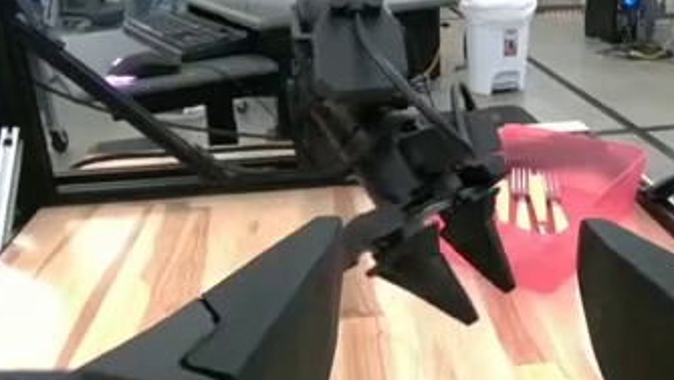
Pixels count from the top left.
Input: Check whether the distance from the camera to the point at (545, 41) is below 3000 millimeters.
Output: no
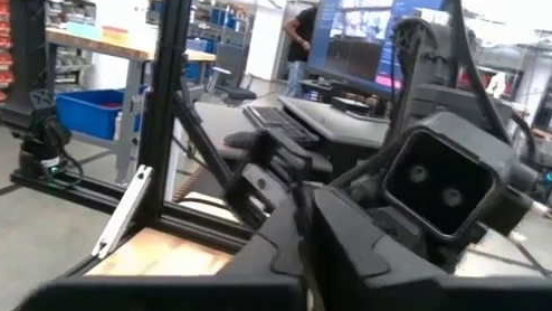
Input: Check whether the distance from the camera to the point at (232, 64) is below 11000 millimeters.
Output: yes
